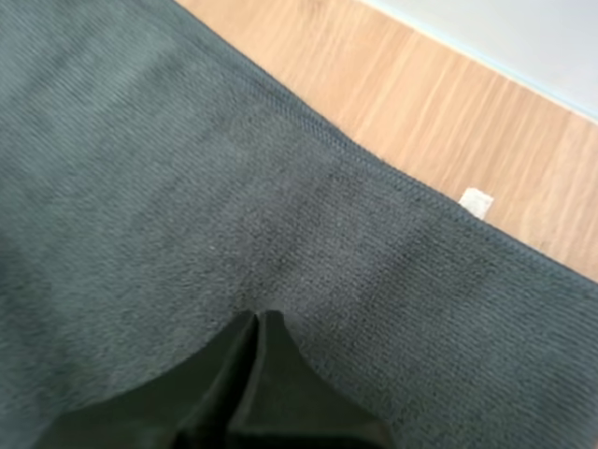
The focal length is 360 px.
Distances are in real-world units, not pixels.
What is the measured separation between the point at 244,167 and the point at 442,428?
0.126 m

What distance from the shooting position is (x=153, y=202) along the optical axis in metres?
0.150

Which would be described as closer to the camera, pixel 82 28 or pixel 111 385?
pixel 111 385

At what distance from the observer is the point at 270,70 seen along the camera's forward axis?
165mm

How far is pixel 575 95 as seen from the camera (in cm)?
15.7

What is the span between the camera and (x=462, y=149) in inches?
6.15

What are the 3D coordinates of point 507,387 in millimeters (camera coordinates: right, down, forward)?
(76, 60, 134)

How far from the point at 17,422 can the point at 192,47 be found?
0.542 feet

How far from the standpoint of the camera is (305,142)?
0.156 m

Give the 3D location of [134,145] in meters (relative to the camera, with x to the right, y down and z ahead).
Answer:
(-0.073, -0.035, 0.155)

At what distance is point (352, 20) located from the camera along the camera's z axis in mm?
171

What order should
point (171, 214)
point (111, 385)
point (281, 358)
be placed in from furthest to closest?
point (171, 214)
point (111, 385)
point (281, 358)

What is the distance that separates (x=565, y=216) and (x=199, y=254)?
15.2 centimetres

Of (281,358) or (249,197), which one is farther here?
(249,197)

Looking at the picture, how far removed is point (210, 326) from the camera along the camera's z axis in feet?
0.456

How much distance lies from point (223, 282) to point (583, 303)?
0.142 metres

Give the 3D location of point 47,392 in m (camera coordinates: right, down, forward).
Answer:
(-0.091, 0.058, 0.127)

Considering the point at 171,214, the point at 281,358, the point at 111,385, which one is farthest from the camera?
the point at 171,214

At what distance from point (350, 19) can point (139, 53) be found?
3.94 inches

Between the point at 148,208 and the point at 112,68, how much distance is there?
0.228 ft

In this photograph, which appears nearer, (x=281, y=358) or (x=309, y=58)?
(x=281, y=358)

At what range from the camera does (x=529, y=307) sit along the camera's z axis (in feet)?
0.462

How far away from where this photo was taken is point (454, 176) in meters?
0.153
